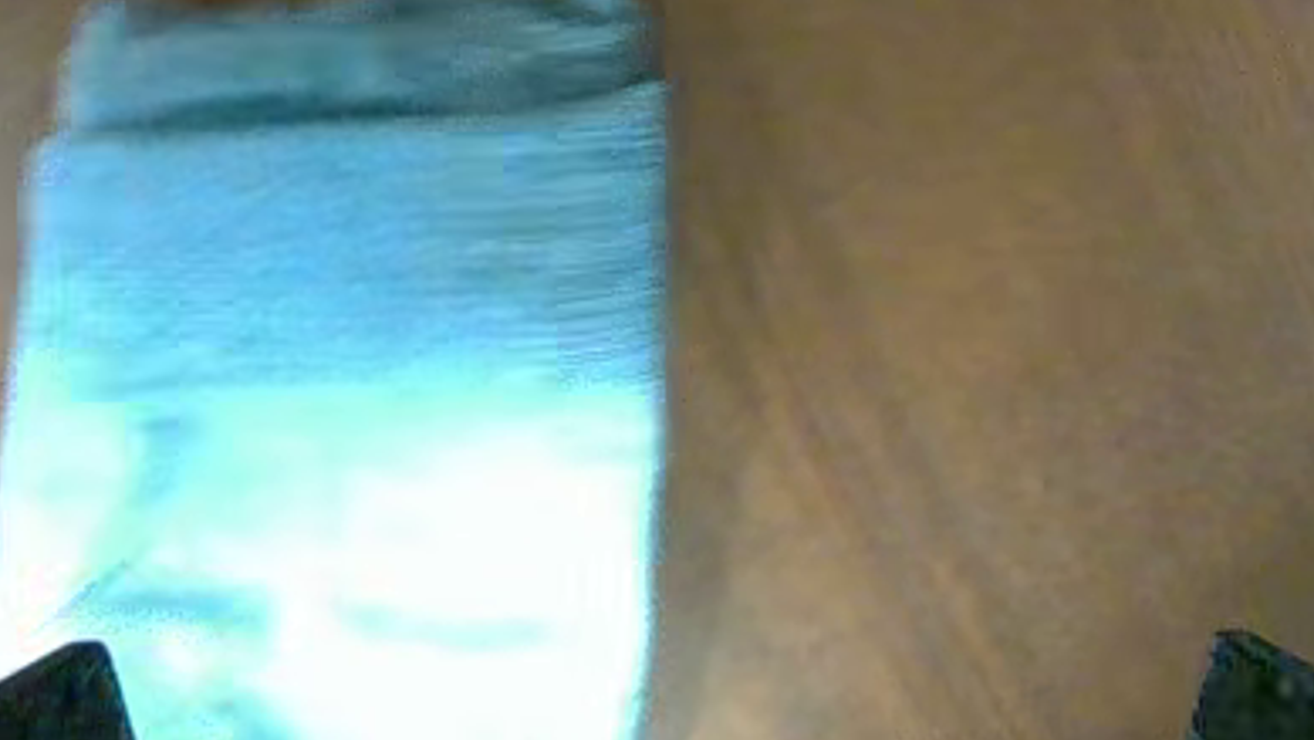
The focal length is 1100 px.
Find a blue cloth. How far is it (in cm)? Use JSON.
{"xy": [332, 447], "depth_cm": 25.8}
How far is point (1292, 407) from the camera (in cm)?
37.2
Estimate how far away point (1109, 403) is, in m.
0.357
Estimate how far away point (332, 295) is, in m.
0.249
